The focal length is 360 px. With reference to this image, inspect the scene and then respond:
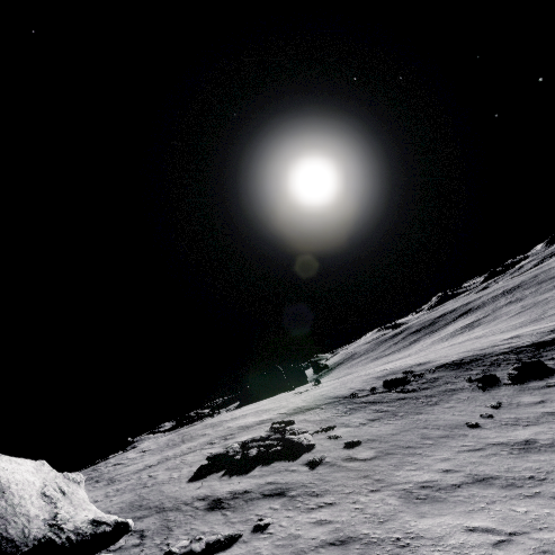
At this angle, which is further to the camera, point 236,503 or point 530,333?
point 530,333

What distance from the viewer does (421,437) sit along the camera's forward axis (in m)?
13.9

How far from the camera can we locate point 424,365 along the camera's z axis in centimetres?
2965

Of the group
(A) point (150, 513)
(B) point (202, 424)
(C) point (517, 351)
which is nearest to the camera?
(A) point (150, 513)

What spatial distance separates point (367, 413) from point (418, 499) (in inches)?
442

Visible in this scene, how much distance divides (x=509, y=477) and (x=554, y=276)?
274 feet

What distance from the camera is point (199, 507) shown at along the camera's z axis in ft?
37.9

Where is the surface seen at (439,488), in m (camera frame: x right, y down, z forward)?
(4.33, 5.63, 9.07)

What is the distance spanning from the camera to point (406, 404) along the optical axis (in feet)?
64.1

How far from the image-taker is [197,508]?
1148 centimetres

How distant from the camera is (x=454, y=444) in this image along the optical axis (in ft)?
40.6

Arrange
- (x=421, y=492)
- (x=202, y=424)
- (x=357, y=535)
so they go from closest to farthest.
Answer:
(x=357, y=535)
(x=421, y=492)
(x=202, y=424)

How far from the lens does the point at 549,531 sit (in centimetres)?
609

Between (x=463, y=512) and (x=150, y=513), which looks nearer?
(x=463, y=512)

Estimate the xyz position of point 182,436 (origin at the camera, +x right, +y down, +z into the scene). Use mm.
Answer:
(-8331, 14408, 32542)

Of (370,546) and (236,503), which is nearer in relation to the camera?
(370,546)

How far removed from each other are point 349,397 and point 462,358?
10513 millimetres

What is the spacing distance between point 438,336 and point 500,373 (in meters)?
59.3

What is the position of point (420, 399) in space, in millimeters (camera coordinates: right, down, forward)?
(8352, 7129, 20053)

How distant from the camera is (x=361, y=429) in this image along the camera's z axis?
16741 millimetres

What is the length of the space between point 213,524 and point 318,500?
9.89 feet

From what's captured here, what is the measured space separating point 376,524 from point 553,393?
12964 mm

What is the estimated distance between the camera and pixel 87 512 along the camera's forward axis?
8979 millimetres
